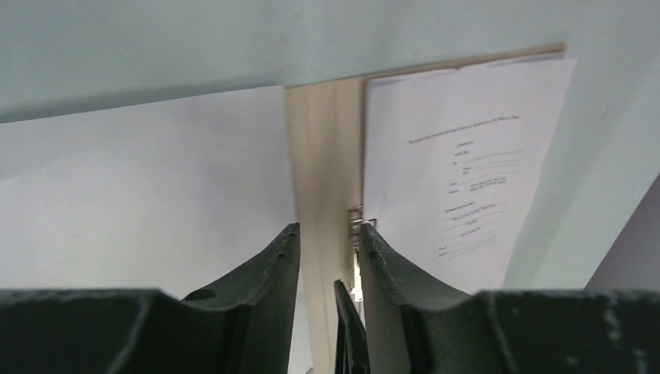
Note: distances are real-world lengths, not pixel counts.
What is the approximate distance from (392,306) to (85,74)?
17.8 centimetres

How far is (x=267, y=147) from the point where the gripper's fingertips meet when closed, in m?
0.09

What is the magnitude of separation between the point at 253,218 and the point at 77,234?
10.2 cm

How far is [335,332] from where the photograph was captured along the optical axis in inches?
13.30

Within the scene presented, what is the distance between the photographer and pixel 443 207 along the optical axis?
0.32 m

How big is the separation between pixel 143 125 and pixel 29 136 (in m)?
0.05

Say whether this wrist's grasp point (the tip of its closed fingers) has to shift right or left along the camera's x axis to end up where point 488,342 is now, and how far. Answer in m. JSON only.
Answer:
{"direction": "right", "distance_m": 0.017}

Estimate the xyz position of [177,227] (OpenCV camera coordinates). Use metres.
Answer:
(-0.100, 0.026, 0.215)

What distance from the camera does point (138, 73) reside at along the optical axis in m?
0.17

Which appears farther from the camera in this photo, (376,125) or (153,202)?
(376,125)

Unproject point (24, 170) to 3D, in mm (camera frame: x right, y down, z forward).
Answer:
(-154, -9, 166)

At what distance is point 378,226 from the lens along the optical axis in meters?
0.29

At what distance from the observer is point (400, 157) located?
0.27 meters

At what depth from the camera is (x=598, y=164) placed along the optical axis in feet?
1.38

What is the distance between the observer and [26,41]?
14.6 cm

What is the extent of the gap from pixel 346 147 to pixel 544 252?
388 millimetres

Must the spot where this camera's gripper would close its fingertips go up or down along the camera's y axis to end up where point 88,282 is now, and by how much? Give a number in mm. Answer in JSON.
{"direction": "down", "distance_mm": 40}

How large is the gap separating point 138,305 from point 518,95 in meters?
0.34

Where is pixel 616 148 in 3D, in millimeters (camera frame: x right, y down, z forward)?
(364, -50, 425)

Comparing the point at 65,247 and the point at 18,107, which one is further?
the point at 65,247

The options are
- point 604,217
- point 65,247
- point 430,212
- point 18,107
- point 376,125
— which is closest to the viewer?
point 18,107

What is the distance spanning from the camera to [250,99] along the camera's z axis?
0.20 m

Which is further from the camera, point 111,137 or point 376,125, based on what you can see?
point 376,125

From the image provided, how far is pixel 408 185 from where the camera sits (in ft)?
0.94

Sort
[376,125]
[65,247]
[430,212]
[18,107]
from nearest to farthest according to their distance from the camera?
[18,107] < [65,247] < [376,125] < [430,212]

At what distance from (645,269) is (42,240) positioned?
0.83m

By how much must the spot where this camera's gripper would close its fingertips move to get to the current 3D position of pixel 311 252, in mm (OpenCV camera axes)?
(-15, 34, 125)
